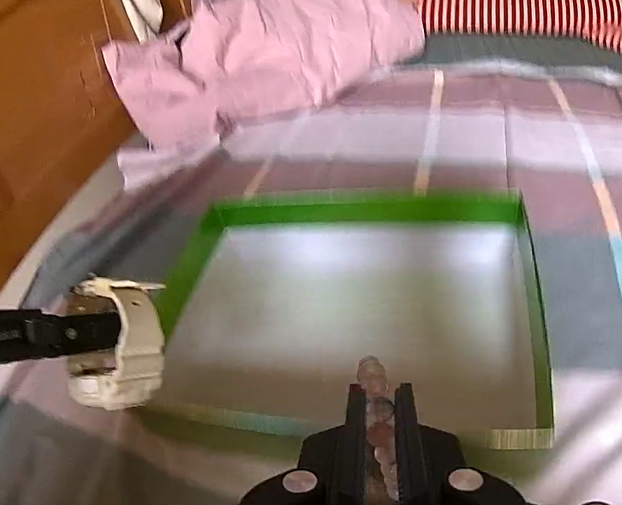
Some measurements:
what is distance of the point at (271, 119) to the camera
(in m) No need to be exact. That's 0.66 meters.
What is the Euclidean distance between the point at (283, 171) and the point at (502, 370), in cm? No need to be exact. About 38 centimeters.
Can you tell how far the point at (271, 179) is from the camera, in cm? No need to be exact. About 55 centimeters from the camera.
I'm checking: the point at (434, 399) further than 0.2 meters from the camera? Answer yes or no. Yes.
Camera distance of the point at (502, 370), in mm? That's 283 millimeters.
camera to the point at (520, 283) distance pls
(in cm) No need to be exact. 30 centimeters from the camera.
